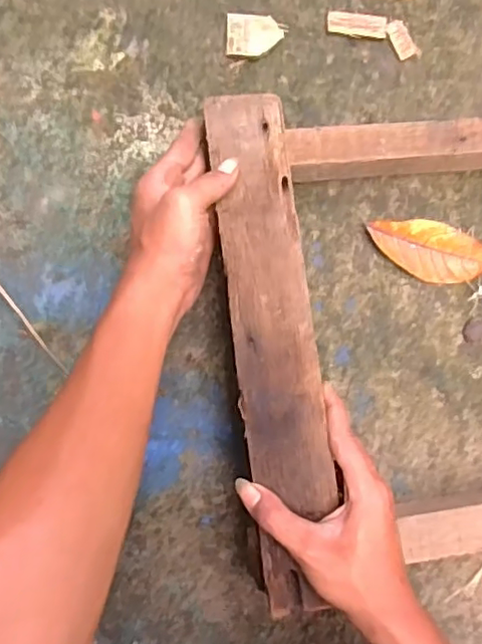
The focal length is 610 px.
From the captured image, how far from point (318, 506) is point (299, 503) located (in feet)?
0.045

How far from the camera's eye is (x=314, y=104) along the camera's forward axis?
0.572m

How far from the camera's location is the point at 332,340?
0.544 meters

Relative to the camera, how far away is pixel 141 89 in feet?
1.814

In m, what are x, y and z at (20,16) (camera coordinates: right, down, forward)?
(-0.190, -0.262, 0.551)

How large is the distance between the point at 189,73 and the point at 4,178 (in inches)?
7.31

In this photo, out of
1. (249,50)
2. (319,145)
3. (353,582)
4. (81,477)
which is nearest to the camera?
(81,477)

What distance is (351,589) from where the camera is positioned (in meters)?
0.381

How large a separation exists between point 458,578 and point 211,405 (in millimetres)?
266

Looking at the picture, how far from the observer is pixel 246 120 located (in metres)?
0.459

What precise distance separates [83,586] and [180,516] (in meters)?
0.231

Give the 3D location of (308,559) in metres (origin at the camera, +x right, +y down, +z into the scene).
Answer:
(0.045, 0.155, 0.389)

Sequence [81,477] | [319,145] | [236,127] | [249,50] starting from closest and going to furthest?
1. [81,477]
2. [236,127]
3. [319,145]
4. [249,50]

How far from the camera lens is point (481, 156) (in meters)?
0.530

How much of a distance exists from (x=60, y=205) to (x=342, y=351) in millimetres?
275

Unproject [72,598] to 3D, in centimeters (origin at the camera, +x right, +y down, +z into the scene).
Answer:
(-7.7, 12.8, 27.7)

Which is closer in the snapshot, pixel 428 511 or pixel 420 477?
pixel 428 511

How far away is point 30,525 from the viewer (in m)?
0.281

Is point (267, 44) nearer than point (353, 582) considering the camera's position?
No

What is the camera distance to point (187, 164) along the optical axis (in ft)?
1.523

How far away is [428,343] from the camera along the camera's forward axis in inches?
21.83

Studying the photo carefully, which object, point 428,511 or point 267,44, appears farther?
point 267,44

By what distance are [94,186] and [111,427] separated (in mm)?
271
